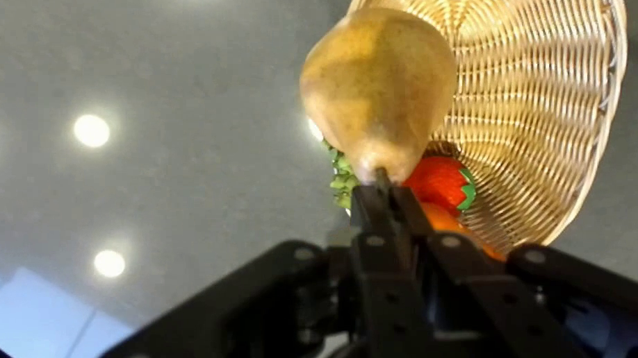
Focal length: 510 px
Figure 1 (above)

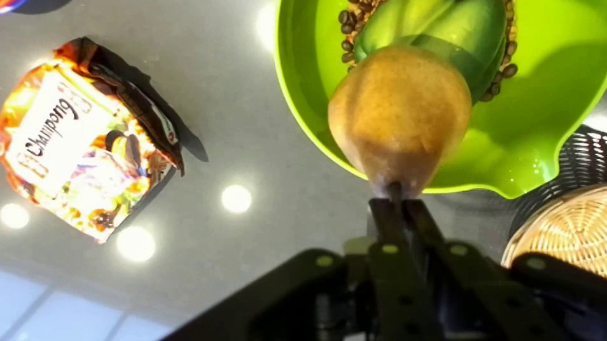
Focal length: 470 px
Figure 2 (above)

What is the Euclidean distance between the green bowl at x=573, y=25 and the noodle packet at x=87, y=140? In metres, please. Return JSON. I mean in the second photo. {"result_m": 0.350}
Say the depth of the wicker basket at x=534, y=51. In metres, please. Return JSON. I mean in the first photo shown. {"result_m": 0.327}
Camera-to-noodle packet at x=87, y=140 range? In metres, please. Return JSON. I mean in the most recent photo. {"result_m": 0.373}
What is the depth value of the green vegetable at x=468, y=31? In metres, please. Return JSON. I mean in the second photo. {"result_m": 0.282}
